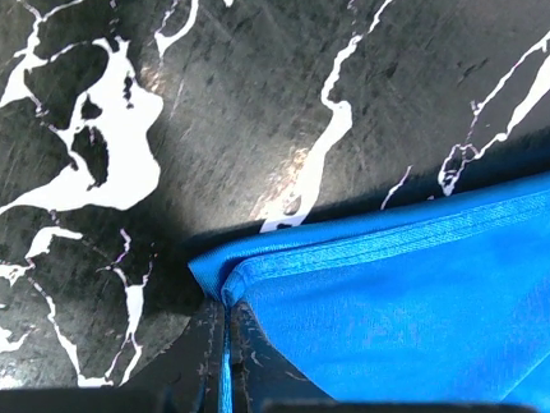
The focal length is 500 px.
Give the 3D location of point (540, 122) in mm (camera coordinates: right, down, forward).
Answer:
(86, -27, 170)

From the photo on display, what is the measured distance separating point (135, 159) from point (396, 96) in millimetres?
73

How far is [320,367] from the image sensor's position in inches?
6.80

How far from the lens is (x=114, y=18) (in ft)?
0.344

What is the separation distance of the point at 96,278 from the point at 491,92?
0.416 ft

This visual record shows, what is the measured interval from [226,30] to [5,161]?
0.058 meters

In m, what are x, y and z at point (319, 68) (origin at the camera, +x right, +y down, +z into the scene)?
(0.011, -0.034, 0.129)

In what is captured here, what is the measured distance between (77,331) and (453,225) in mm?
118

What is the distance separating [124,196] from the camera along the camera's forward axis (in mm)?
122

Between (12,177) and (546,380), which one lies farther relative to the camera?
(546,380)

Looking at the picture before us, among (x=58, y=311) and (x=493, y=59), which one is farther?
(x=493, y=59)

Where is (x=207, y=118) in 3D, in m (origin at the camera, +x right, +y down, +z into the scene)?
(-0.017, -0.021, 0.123)

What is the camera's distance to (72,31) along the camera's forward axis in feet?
0.336

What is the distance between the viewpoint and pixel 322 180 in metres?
0.145

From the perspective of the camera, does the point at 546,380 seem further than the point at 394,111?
Yes

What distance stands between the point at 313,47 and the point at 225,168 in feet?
0.120

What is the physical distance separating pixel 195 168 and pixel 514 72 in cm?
10.0

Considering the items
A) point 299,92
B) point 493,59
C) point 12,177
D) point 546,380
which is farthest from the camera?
point 546,380

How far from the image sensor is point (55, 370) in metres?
0.136

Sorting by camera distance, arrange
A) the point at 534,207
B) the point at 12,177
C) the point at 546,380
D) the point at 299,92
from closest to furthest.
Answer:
the point at 12,177, the point at 299,92, the point at 534,207, the point at 546,380

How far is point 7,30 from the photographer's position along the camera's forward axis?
0.098 metres

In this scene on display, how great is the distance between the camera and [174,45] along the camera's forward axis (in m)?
0.112

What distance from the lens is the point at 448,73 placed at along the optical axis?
0.480 ft
